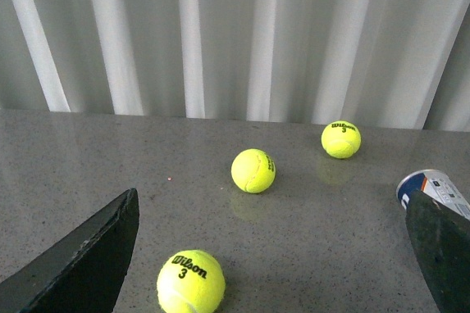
**Question:** Sweeping a sheet leftward across the whole view, which ends up covered first: the tennis ball at (189, 283) or the can at (432, 182)?
**Answer:** the can

**Question:** Which word wrongly describes where the tennis ball at (189, 283) is relative to the can at (432, 182), right or left?
**Answer:** right

